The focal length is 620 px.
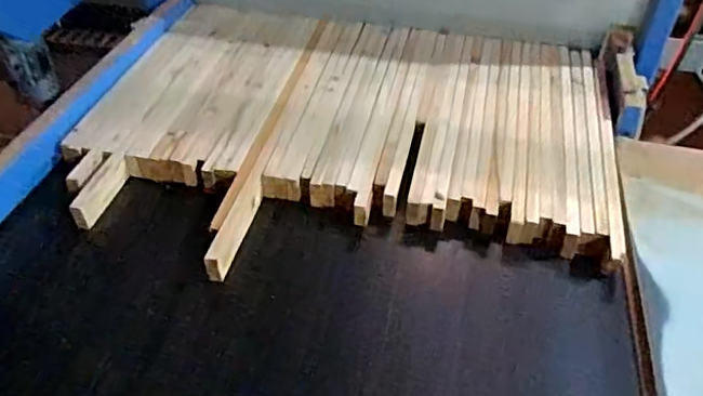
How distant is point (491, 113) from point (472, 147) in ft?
0.344

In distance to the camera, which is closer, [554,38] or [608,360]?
[608,360]

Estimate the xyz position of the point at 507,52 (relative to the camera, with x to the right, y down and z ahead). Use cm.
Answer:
(28.0, -26.0, 111.1)

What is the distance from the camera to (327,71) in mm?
1048

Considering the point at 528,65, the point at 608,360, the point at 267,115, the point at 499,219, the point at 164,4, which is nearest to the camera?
the point at 608,360

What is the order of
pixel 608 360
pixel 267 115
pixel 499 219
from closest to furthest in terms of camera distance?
pixel 608 360 → pixel 499 219 → pixel 267 115

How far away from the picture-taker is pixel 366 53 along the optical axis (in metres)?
1.105

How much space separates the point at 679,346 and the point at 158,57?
0.894 m

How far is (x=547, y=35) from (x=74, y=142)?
32.77 inches

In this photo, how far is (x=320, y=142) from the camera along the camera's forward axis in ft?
2.922

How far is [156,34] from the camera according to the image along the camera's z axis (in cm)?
113.3

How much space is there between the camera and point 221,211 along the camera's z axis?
786 millimetres

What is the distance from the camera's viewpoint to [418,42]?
1136mm

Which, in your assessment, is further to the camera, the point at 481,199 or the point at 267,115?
the point at 267,115

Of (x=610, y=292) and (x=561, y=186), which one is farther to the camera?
(x=561, y=186)

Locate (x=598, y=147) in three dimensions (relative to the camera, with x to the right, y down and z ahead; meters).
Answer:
(0.361, -0.073, 0.906)

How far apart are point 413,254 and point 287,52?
0.483 m

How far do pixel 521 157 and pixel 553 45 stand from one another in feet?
1.180

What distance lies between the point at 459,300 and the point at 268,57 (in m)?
0.559

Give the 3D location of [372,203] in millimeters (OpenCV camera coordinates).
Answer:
(28, 8, 818)

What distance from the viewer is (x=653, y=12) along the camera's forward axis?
3.438 feet

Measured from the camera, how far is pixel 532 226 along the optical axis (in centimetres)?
78.9

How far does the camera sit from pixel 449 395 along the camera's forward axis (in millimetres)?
661
